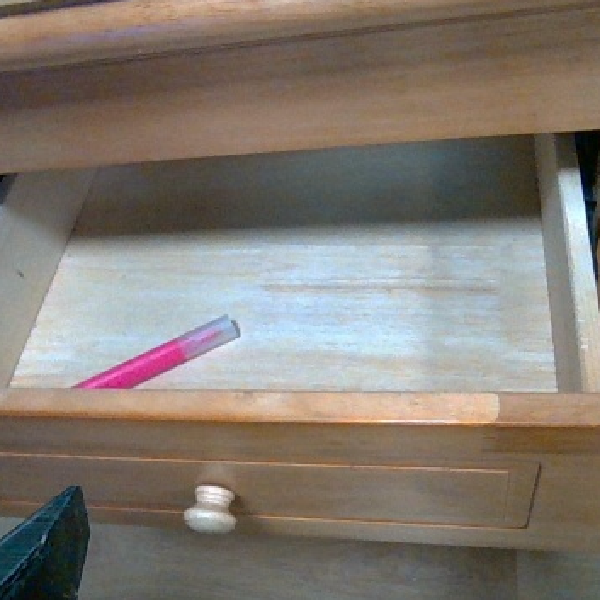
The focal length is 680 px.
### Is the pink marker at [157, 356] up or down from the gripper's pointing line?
To aim directly at the pink marker at [157, 356], the end effector must shift, in its own frame, down.

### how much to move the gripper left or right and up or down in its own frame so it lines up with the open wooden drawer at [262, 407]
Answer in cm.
The alignment correction needed for the open wooden drawer at [262, 407] in the end effector's frame is 2.1 centimetres to the left and 7.7 centimetres down.

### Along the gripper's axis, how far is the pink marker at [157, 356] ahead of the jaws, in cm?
27.9 centimetres forward.

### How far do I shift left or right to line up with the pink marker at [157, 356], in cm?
9.4 centimetres to the left to line up with the pink marker at [157, 356].

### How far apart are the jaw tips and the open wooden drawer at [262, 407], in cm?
I'd put it at 16.0 centimetres.

